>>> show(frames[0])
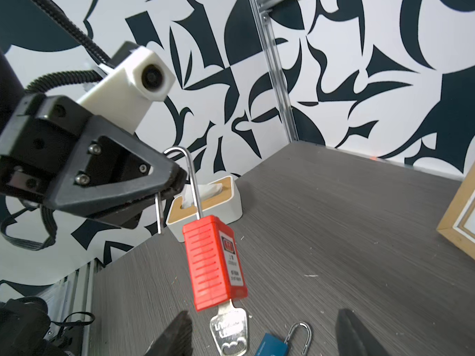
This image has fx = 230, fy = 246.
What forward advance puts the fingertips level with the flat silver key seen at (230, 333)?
0.6 in
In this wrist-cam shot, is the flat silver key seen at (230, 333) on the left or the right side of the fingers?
left
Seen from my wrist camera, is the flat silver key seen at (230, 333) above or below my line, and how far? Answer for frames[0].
down by 1.2 in
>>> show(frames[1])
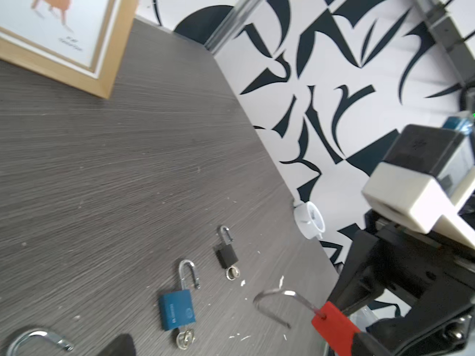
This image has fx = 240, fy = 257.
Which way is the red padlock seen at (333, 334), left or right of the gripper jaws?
right
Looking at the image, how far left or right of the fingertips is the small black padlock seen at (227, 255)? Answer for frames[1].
left by 0.6 in
